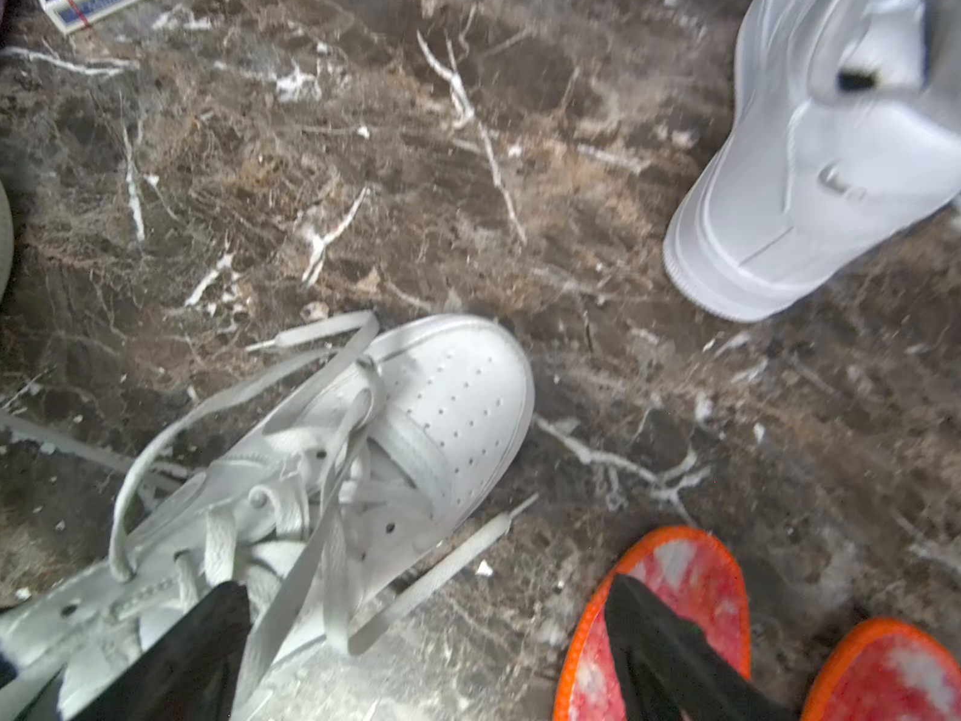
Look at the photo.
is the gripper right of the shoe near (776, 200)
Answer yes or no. No.
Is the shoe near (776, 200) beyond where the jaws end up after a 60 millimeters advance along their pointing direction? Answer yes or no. Yes.
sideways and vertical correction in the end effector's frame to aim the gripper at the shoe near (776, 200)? 147 millimeters right, 70 millimeters up.
